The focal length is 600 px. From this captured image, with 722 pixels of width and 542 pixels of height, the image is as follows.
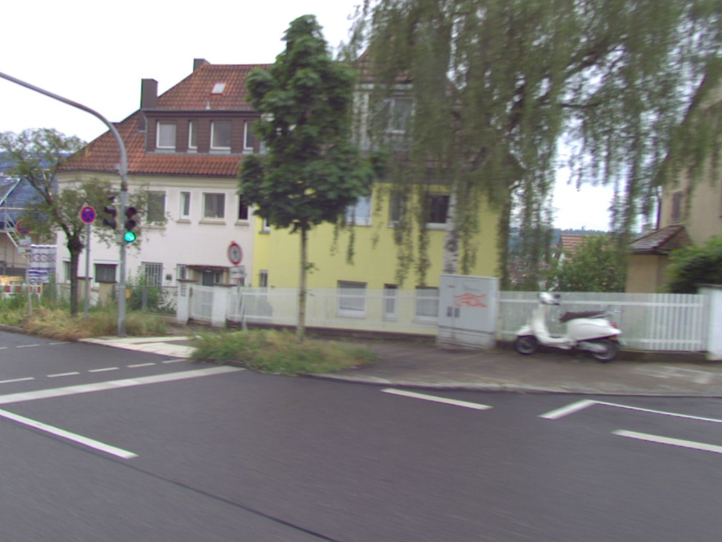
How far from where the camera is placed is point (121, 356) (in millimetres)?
11240

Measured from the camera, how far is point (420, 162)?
12205 mm

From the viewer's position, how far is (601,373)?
1014 centimetres

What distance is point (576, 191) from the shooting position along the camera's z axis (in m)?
15.6

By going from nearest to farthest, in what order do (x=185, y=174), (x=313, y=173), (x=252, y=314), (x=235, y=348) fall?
(x=313, y=173)
(x=235, y=348)
(x=252, y=314)
(x=185, y=174)

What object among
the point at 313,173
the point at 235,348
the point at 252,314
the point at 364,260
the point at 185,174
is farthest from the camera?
the point at 185,174

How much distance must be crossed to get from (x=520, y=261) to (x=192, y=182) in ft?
51.0

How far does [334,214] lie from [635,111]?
5679 mm

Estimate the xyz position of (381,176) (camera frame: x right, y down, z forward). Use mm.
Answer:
(326, -1628, 10718)

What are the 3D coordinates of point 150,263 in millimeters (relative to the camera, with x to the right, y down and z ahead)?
(-9002, -308, 24811)

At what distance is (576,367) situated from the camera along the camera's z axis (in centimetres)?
1046

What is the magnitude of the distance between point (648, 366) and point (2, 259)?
3872cm

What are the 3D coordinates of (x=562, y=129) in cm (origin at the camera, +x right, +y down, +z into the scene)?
(309, -213, 971)

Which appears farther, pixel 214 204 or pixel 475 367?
pixel 214 204

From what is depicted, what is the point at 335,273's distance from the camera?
20.1 metres

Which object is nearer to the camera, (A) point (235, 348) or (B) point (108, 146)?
(A) point (235, 348)

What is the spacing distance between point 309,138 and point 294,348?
11.3 feet

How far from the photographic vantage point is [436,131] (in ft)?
35.1

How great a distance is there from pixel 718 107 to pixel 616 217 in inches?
115

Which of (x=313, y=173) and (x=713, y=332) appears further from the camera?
(x=713, y=332)

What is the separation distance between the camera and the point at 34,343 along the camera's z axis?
13.4 m

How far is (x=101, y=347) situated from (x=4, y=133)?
5.68 m

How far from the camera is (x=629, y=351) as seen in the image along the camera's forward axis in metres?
10.9
